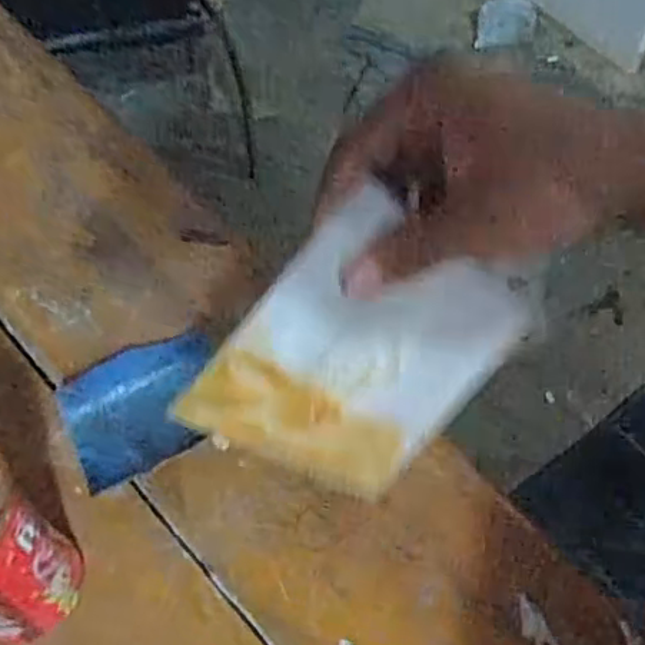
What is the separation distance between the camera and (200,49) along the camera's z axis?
5.165 ft

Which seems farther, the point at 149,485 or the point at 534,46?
the point at 534,46

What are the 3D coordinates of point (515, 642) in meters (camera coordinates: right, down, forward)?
(0.108, 0.180, 0.443)

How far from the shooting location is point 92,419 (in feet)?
1.706

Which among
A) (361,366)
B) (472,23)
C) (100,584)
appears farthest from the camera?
(472,23)

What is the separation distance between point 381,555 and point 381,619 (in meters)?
0.037

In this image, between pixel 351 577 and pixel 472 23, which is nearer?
pixel 351 577

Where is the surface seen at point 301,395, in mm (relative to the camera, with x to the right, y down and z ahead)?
(-10, 34, 382)

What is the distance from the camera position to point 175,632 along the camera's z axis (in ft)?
1.483

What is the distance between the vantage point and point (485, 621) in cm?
45.0

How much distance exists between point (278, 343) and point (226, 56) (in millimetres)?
1345

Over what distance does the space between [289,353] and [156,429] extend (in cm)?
19.0

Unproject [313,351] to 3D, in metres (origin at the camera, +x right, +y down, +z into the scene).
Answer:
(-0.004, 0.013, 0.371)

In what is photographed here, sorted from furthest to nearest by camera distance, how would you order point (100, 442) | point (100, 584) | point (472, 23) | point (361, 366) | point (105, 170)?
point (472, 23)
point (105, 170)
point (100, 442)
point (100, 584)
point (361, 366)

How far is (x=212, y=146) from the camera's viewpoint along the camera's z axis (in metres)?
1.760

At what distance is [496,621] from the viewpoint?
1.477ft

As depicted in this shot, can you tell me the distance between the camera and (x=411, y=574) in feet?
1.531

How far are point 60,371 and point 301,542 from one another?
0.201 m

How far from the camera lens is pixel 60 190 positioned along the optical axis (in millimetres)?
639

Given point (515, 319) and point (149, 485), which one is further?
point (149, 485)

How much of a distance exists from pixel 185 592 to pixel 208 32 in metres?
1.252

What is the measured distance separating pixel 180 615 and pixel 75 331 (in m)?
0.212

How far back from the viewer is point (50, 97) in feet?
2.261
